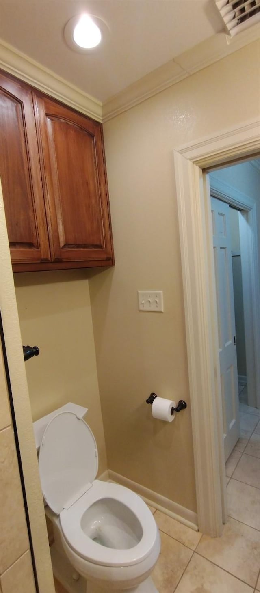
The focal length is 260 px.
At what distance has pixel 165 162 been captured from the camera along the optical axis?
130 centimetres

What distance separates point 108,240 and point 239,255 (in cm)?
188

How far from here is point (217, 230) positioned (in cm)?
189

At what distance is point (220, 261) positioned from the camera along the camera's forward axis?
195cm

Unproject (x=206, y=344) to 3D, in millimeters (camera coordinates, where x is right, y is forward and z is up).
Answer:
(376, 1296, -235)

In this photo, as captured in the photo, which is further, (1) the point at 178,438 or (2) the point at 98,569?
(1) the point at 178,438

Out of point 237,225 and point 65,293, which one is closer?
point 65,293

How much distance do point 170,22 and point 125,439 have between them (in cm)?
212

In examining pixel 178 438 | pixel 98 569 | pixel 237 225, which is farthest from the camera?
pixel 237 225

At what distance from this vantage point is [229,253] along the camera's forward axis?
6.94ft

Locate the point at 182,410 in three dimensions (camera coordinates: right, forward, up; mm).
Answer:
(283, 1418, -613)

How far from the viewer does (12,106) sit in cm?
108

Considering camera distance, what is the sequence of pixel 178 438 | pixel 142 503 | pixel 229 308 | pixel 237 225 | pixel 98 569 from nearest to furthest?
pixel 98 569 → pixel 142 503 → pixel 178 438 → pixel 229 308 → pixel 237 225

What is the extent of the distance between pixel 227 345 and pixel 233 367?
24 centimetres

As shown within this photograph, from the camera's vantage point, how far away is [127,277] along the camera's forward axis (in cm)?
155

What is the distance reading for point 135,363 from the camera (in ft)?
5.25

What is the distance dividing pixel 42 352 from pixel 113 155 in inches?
46.3

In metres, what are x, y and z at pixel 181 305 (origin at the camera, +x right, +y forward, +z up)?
(0.26, 1.35, -0.05)

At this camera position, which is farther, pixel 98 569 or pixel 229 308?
pixel 229 308

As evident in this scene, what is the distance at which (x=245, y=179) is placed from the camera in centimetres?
230

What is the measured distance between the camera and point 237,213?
9.16 ft

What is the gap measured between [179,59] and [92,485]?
2.05 meters

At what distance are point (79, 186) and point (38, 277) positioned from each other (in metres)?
0.53
